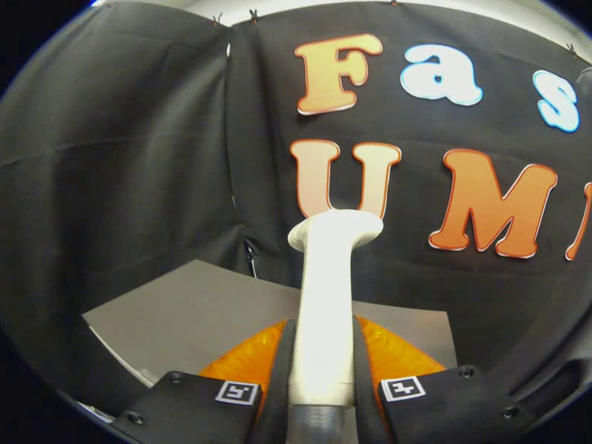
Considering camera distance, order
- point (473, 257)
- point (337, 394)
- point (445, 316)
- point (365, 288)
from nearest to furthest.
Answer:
point (337, 394) → point (445, 316) → point (473, 257) → point (365, 288)

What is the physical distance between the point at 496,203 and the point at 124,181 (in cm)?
102.0

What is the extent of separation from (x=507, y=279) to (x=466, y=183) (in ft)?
1.229

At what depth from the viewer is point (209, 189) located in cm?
81.0

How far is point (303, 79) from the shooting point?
65.0 cm

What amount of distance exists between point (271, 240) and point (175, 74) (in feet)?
2.576

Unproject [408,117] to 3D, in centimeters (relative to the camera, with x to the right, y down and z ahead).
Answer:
(29.7, -33.0, 55.1)

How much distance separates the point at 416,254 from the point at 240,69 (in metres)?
0.954

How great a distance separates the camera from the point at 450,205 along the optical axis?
22.08 inches

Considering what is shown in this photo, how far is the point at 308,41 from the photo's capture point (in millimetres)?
591

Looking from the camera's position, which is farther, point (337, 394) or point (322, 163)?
point (322, 163)

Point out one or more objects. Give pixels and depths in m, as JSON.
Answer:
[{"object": "orange garment", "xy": [391, 357], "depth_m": 0.087}, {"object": "grey table", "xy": [189, 309], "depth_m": 0.353}, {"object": "white garment steamer", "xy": [325, 294], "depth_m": 0.133}, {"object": "black cloth wall", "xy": [122, 169], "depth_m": 0.525}]

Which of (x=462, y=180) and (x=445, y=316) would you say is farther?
(x=462, y=180)

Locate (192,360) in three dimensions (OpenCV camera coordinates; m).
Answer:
(-0.139, 0.201, 0.241)

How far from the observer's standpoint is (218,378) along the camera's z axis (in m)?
0.075

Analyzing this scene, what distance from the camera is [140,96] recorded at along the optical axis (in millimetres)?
496

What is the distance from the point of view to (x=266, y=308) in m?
0.367

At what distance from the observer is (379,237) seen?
694 mm
